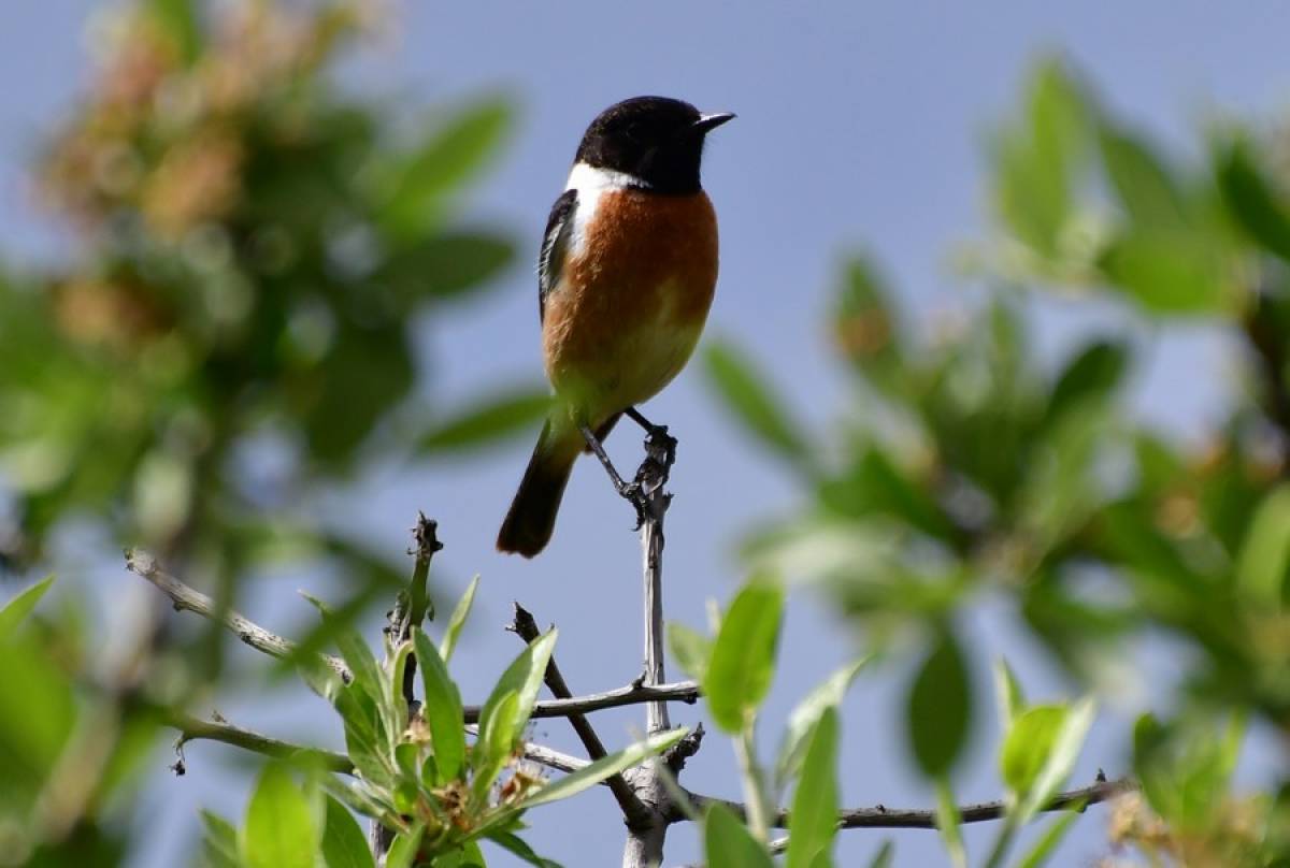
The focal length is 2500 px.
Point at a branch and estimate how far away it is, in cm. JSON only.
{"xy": [928, 816], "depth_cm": 69.0}
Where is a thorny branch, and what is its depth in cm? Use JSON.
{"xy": [579, 720], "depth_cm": 70.7}
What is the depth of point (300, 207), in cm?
44.4
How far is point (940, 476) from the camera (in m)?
0.442
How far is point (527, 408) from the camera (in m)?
0.459
